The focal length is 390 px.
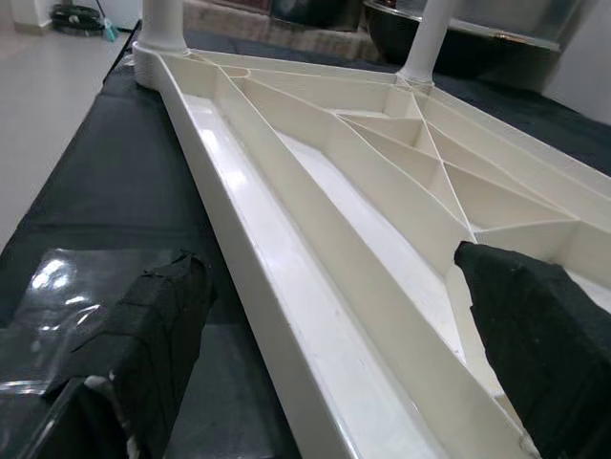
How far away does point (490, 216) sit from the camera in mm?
251

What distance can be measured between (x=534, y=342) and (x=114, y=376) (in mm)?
73

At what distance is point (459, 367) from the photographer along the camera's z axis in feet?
0.387

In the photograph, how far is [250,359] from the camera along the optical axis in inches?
5.53

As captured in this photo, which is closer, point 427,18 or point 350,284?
point 350,284

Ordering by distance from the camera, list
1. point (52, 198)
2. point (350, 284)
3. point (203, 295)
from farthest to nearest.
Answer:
point (52, 198)
point (350, 284)
point (203, 295)

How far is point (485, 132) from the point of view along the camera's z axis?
14.68 inches

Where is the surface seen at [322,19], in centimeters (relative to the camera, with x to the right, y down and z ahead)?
(3.4, -55.1, 100.9)

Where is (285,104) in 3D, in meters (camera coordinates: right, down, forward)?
(-0.018, -0.099, 0.303)

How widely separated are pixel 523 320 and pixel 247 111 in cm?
21.8

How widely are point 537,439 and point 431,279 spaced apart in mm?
127

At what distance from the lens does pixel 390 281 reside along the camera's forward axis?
14.8 centimetres

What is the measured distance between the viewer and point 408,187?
0.230 meters

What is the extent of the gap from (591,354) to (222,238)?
0.140m

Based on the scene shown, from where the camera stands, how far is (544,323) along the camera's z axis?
71 mm

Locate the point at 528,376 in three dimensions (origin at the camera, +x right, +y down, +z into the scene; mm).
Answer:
(42, 28, 75)

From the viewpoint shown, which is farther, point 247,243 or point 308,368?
point 247,243

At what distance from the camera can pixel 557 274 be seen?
0.075 metres

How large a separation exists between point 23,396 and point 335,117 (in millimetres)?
237

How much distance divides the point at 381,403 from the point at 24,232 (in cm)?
16.8

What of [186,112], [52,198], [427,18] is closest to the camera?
[52,198]

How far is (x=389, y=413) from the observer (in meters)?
0.123

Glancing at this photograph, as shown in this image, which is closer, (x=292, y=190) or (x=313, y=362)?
(x=313, y=362)
